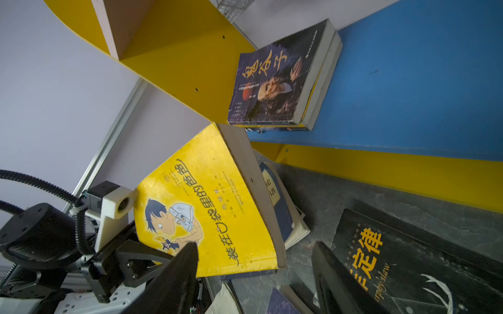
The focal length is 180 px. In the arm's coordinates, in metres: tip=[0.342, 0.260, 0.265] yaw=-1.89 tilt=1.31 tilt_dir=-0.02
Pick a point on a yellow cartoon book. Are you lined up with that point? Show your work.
Yellow cartoon book: at (203, 201)
Where the gripper would land if it went straight down: (391, 285)
Gap right in the picture ≈ -0.087 m
Gap up in the picture ≈ 0.063 m
Picture right, in the arm's axes = (cos(yaw), sin(yaw)) = (cos(-1.89), sin(-1.89)) = (-0.314, -0.949)
Picture up, in the arm's axes = (-sin(yaw), cos(yaw)) = (0.949, -0.314)
Move = gap right × picture right + gap up × picture up = -0.087 × (-0.314, -0.949) + 0.063 × (0.949, -0.314) = (0.087, 0.063) m
New position = tip + move = (0.342, 0.260) + (0.087, 0.063) = (0.429, 0.323) m
Distance to move = √(0.087² + 0.063²) = 0.107 m
Lined up (within 0.02 m)? 0.107 ≥ 0.02, so no
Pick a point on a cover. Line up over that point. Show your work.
Cover: at (273, 70)
Where the gripper would land if it went straight down: (391, 285)
Gap right in the picture ≈ -0.006 m
Gap up in the picture ≈ 0.281 m
Picture right, in the arm's axes = (cos(yaw), sin(yaw)) = (cos(-1.89), sin(-1.89)) = (-0.314, -0.949)
Picture up, in the arm's axes = (-sin(yaw), cos(yaw)) = (0.949, -0.314)
Move = gap right × picture right + gap up × picture up = -0.006 × (-0.314, -0.949) + 0.281 × (0.949, -0.314) = (0.269, -0.083) m
New position = tip + move = (0.342, 0.260) + (0.269, -0.083) = (0.611, 0.177) m
Distance to move = √(0.269² + (-0.083)²) = 0.282 m
Lined up before the move (within 0.02 m)? 0.282 ≥ 0.02, so no
